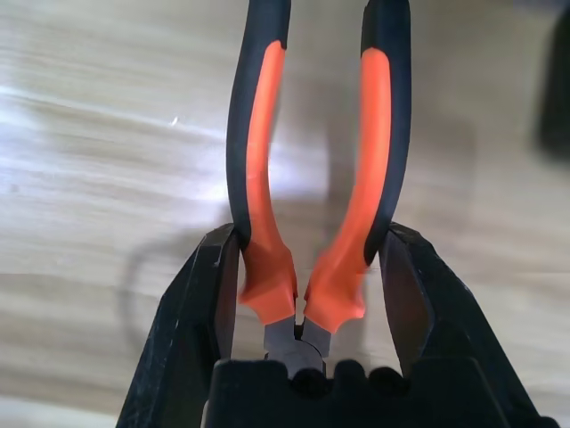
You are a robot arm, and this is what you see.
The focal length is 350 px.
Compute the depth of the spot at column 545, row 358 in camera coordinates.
6.8 inches from the camera.
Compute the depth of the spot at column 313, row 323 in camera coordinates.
4.6 inches from the camera.
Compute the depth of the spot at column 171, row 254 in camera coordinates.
6.4 inches from the camera.
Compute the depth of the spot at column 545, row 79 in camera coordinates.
7.2 inches from the camera.
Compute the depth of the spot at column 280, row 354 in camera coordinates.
4.5 inches from the camera.
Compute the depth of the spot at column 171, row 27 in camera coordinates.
6.7 inches from the camera.
